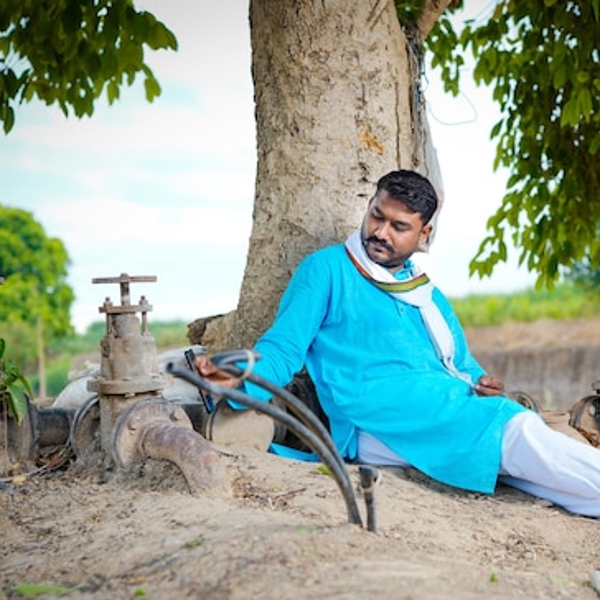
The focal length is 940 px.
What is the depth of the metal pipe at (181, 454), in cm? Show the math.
Edge pixels: (147, 427), (232, 494)
Real size ≈ 39.1 cm
Size in the image = √((232 - 147)² + (494 - 427)²) = 108 px
Depth = focal length · real size / size in the image = 940 · 39.1 / 108 = 340.3 cm
